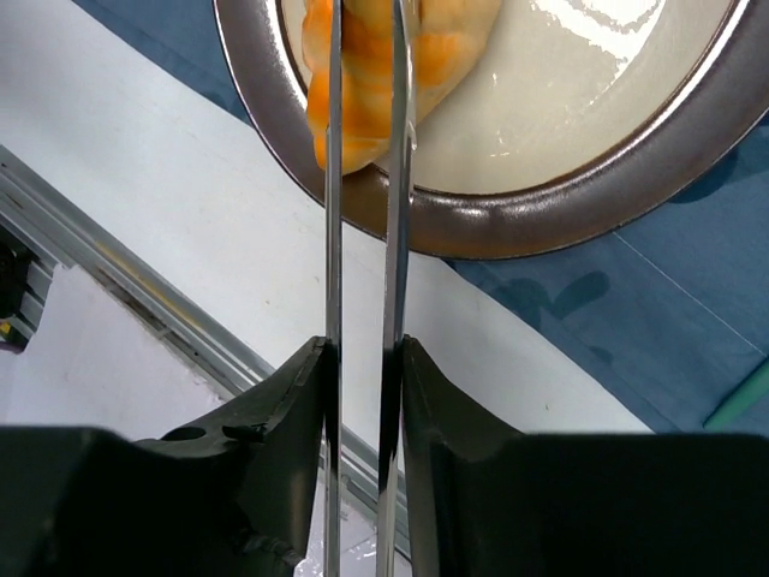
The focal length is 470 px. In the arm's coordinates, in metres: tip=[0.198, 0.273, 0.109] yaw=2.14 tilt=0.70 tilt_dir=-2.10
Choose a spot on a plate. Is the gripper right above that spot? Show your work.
Plate: at (613, 99)
Where the gripper would land: (442, 279)
Gap right in the picture ≈ 0.068 m
Gap up in the picture ≈ 0.080 m
Picture right, in the arm's axes = (cos(yaw), sin(yaw)) = (cos(2.14), sin(2.14)) = (-0.539, 0.842)
Picture up, in the arm's axes = (-sin(yaw), cos(yaw)) = (-0.842, -0.539)
Move = gap right × picture right + gap up × picture up = 0.068 × (-0.539, 0.842) + 0.080 × (-0.842, -0.539) = (-0.104, 0.014) m
Goal = tip + move = (0.198, 0.273) + (-0.104, 0.014) = (0.094, 0.287) m
Distance to move = √((-0.104)² + 0.014²) = 0.105 m
Lined up (within 0.02 m)? 0.105 ≥ 0.02, so no
